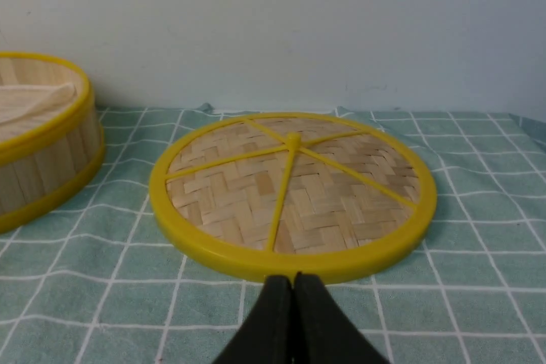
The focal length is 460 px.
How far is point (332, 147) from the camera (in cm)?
42.9
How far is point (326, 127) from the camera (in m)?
0.477
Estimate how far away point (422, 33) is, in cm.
52.2
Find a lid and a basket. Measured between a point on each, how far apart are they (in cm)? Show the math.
Lid: at (293, 185), depth ≈ 37.9 cm
Basket: at (24, 138), depth ≈ 36.0 cm
Gap across the image ≈ 21.4 cm
Depth gap = 37.9 - 36.0 = 1.9 cm
Distance = √(gap across the image² + depth gap²) = √(21.4² + 1.9²) = 21.5 cm
